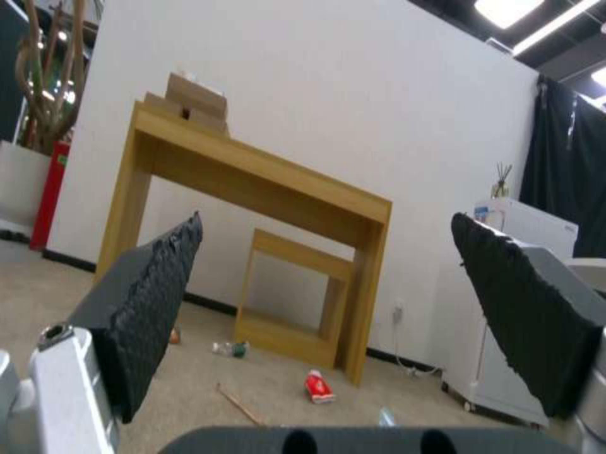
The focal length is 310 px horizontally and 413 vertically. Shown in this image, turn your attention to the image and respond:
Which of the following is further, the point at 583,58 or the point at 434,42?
the point at 583,58

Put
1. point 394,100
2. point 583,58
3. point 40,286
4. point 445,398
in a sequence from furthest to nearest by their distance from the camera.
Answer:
point 583,58
point 394,100
point 445,398
point 40,286

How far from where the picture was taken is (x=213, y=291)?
202.1 centimetres

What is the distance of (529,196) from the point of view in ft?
8.01

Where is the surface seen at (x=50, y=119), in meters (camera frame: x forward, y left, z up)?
(2.119, 1.787, 0.577)

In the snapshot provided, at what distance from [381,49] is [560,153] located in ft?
5.50

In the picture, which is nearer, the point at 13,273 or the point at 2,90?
the point at 13,273

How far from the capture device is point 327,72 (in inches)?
85.42

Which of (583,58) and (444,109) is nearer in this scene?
(444,109)

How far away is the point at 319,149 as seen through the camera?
84.96 inches

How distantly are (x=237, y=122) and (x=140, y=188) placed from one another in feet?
2.37

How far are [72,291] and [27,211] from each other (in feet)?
2.92

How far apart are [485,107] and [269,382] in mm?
2322

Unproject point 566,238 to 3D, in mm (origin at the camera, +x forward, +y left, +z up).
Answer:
(1810, -1595, -48)

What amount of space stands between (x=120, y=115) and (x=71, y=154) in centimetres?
34.1

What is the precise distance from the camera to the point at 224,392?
106.3 cm

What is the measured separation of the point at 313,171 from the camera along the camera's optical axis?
1.56 meters

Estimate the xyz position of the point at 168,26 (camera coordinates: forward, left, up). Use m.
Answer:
(1.973, 0.886, 0.997)

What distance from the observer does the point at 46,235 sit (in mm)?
1928

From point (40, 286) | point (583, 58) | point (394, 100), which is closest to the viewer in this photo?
point (40, 286)

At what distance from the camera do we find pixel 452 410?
1712mm

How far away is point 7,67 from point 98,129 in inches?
49.89

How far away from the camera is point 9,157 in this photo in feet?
6.33
